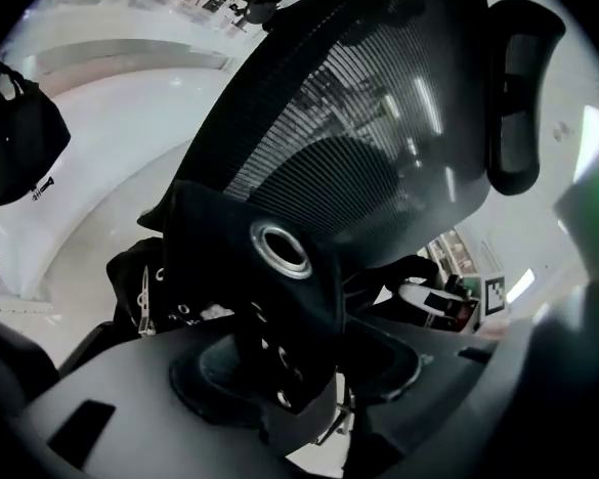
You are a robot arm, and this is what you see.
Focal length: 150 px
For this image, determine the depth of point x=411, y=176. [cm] I'd estimate 16.1 cm.
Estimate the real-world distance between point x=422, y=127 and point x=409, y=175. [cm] Just about 5.9 cm.
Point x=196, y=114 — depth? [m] The camera is 0.644 m from point x=196, y=114.
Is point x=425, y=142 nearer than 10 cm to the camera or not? No.
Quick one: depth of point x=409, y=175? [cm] Around 15.9 cm.
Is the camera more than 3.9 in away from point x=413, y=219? Yes.
